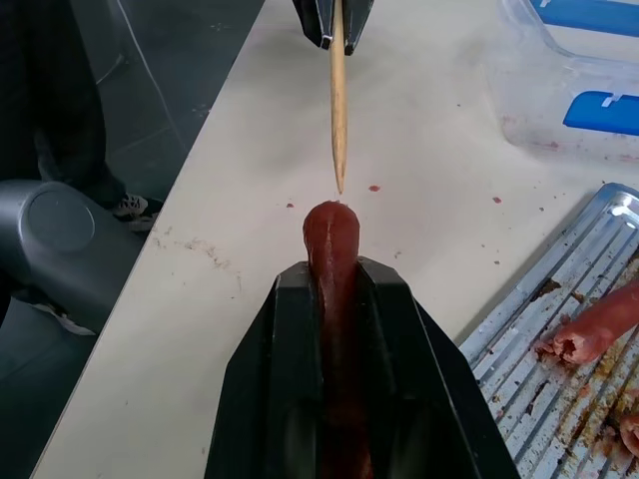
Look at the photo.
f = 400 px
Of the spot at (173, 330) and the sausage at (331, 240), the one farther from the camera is the spot at (173, 330).
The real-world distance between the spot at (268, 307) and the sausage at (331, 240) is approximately 2.1cm.
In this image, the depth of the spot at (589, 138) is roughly 24.1cm.
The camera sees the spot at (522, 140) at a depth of 26.4cm.
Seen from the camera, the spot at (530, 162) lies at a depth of 25.6cm.
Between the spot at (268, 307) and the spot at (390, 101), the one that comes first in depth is the spot at (268, 307).
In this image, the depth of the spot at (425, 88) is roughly 29.5cm.
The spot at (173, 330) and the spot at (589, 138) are 26.3cm apart.
